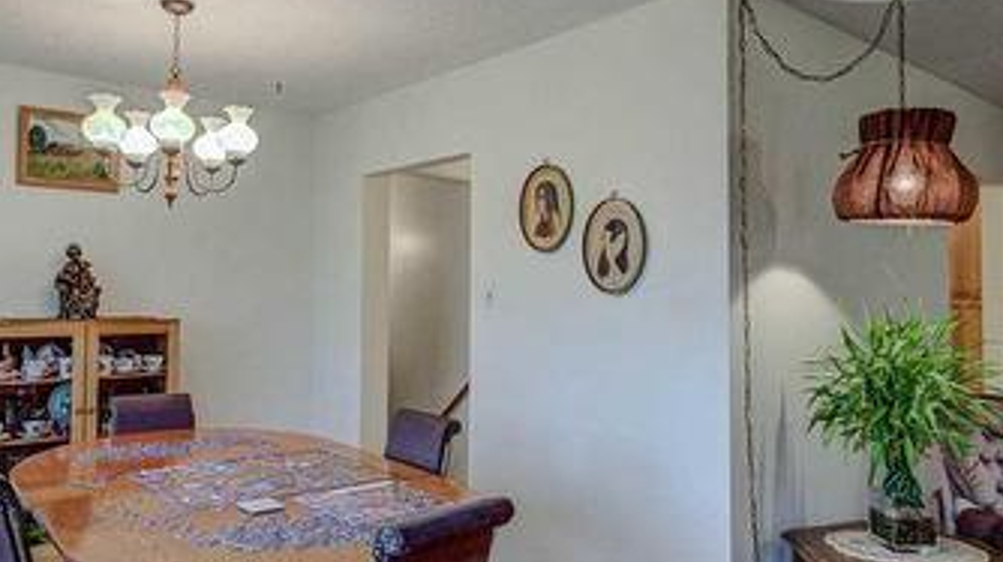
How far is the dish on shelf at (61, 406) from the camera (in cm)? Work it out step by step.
Edges: (60, 381), (60, 433)
Real size ≈ 25.3 cm
Size in the image = 433 − 381 = 52 px
Focal length ≈ 770 px
Distance = focal length × real size / size in the image = 770 × 25.3 / 52 = 374.6 cm
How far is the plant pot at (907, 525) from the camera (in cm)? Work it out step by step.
Edges: (868, 528), (937, 528)
Real size ≈ 22.1 cm
Size in the image = 937 − 868 = 69 px
Distance = focal length × real size / size in the image = 770 × 22.1 / 69 = 246.6 cm
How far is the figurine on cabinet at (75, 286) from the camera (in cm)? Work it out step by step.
Edges: (73, 243), (81, 320)
Real size ≈ 39.2 cm
Size in the image = √((81 − 73)² + (320 − 243)²) = 77 px
Distance = focal length × real size / size in the image = 770 × 39.2 / 77 = 392.0 cm
